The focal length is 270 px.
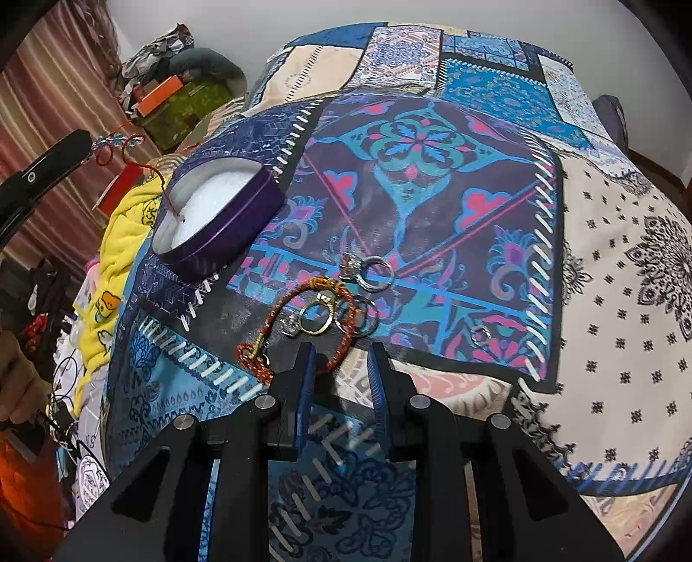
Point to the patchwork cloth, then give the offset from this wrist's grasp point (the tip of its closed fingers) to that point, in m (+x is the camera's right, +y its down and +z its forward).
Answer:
(433,182), offset (0.057, -0.100, 0.018)

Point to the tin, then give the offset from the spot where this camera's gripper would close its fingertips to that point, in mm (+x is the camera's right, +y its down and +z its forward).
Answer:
[216,216], offset (-74, -78, 18)

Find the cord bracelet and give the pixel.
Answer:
(119,143)

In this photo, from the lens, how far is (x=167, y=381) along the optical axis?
0.434ft

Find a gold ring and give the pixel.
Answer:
(318, 318)

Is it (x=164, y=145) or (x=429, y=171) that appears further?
(x=164, y=145)

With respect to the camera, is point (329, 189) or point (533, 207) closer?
point (533, 207)

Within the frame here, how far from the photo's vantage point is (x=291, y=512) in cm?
8.3

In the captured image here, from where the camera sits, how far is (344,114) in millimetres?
195

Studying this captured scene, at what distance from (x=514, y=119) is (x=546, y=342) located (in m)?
0.317

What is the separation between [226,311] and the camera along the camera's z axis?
152 mm

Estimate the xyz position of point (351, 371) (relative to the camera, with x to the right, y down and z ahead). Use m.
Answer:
(0.007, 0.041, 0.122)

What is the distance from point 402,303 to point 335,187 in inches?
3.54

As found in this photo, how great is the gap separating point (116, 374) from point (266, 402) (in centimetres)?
18.2

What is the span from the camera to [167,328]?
5.98 inches

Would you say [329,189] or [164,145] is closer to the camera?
[329,189]

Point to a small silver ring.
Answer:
[479, 335]

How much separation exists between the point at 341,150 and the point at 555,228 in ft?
0.515

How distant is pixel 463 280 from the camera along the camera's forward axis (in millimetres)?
135

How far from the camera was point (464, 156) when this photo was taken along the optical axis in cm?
14.5

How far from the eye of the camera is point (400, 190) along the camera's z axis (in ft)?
0.506

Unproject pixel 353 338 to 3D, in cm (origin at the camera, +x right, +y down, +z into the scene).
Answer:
(0.8, 2.6, 13.1)
